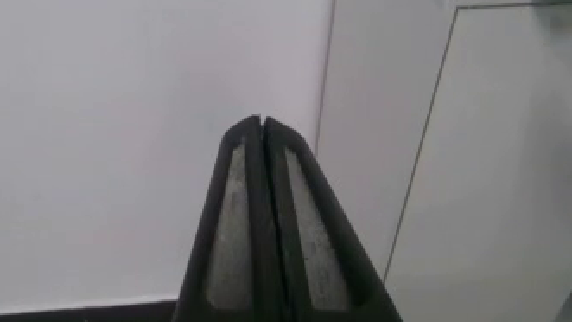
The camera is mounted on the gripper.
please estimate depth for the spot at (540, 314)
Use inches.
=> 25.7 in
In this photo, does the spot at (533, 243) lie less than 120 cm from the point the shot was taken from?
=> yes
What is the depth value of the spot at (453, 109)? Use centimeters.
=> 42.0 cm
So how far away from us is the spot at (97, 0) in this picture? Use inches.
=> 21.3 in
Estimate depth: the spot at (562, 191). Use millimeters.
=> 513 mm
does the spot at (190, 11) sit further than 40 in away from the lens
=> no
